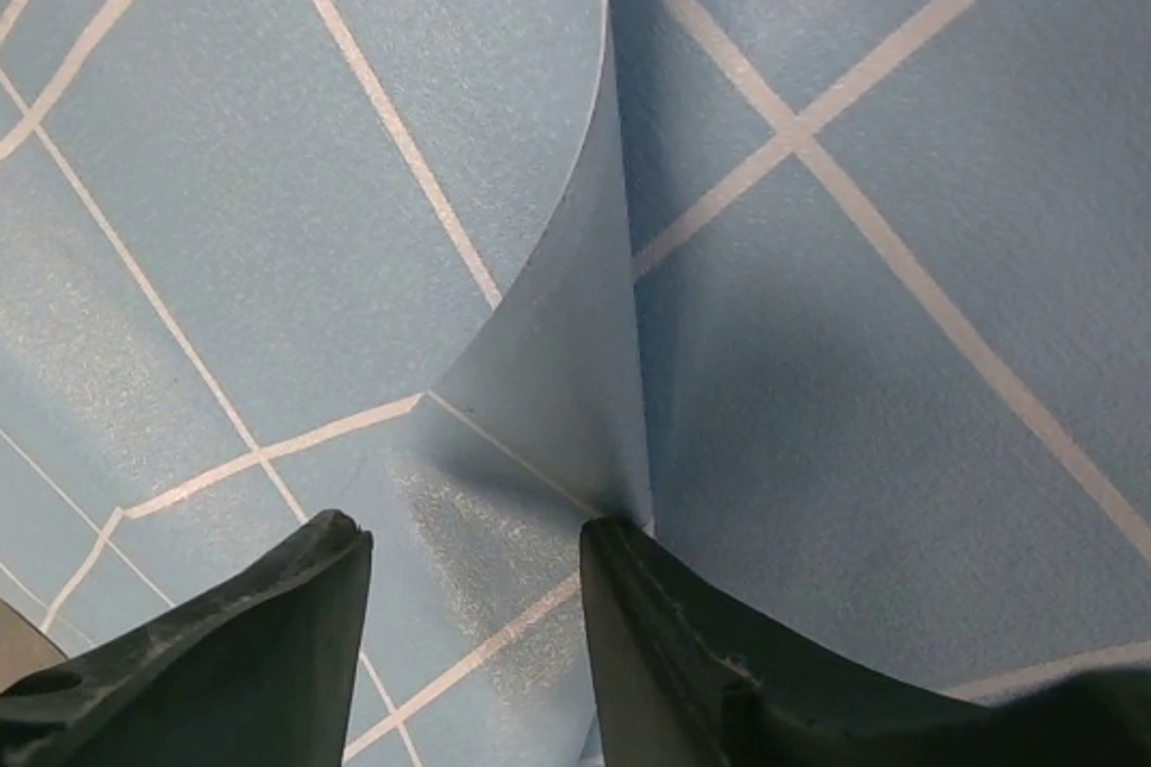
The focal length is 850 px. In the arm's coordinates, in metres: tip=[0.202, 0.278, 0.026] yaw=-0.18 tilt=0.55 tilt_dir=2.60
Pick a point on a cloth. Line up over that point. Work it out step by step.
Cloth: pixel (267, 220)
Spot straight below the gripper: (510, 492)
Gap right in the image ≈ -0.051 m
Gap up in the image ≈ 0.042 m
Image right, in the arm's axes = (cos(yaw), sin(yaw)) = (cos(-0.18), sin(-0.18)) = (0.984, -0.179)
Image up, in the arm's axes = (-sin(yaw), cos(yaw)) = (0.179, 0.984)
Move = gap right × image right + gap up × image up = -0.051 × (0.984, -0.179) + 0.042 × (0.179, 0.984) = (-0.043, 0.050) m
Target = tip + move = (0.202, 0.278) + (-0.043, 0.050) = (0.159, 0.328) m
Distance to move = √((-0.043)² + 0.050²) = 0.066 m
Lined up before moving (within 0.02 m)? 0.066 ≥ 0.02, so no
